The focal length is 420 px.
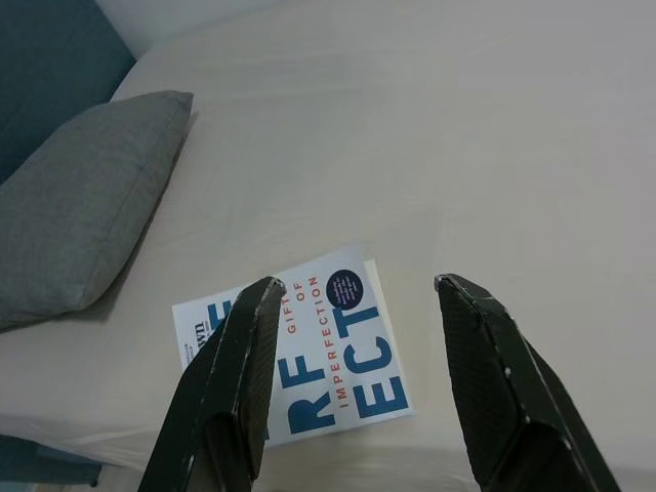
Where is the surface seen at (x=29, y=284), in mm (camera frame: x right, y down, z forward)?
(-335, 43, 461)

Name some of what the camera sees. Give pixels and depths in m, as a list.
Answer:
- book [309,359]: 0.358 m

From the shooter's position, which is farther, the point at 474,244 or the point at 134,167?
the point at 134,167

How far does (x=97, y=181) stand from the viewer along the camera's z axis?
52.7 cm

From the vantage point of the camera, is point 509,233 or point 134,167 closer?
point 509,233

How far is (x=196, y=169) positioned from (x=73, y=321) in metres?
0.260

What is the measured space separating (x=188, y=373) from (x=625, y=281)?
1.282ft

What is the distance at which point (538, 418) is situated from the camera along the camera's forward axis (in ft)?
0.212

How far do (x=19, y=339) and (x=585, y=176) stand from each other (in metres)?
0.695

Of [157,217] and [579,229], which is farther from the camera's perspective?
[157,217]

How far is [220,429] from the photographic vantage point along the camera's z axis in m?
0.067

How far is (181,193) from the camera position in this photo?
589 mm

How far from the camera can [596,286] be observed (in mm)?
351

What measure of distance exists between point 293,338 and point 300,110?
37.9 centimetres

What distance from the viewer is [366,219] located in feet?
1.492

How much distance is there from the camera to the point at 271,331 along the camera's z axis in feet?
0.325

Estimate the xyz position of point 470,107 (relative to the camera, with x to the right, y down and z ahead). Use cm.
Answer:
(18.0, -17.7, 52.2)

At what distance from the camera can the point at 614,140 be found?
438 mm
